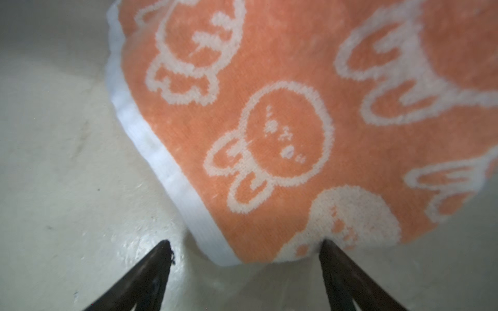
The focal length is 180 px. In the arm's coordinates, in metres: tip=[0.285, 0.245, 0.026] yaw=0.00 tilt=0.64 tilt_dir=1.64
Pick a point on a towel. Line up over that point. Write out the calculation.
Towel: pixel (308, 119)
Where the gripper would land: (244, 253)
Offset right in the picture ≈ 0.032 m
Offset up in the picture ≈ 0.063 m
Picture right, in the arm's axes = (cos(yaw), sin(yaw)) = (cos(0.00), sin(0.00)) = (1.000, 0.000)
Picture up, in the arm's axes = (-sin(yaw), cos(yaw)) = (0.000, 1.000)
Move = offset right × picture right + offset up × picture up = 0.032 × (1.000, 0.000) + 0.063 × (0.000, 1.000) = (0.032, 0.063) m
Goal = tip + move = (0.285, 0.245) + (0.032, 0.063) = (0.317, 0.308) m
Length of the move = √(0.032² + 0.063²) = 0.071 m
Lined up to begin with (within 0.02 m)? 0.071 ≥ 0.02, so no
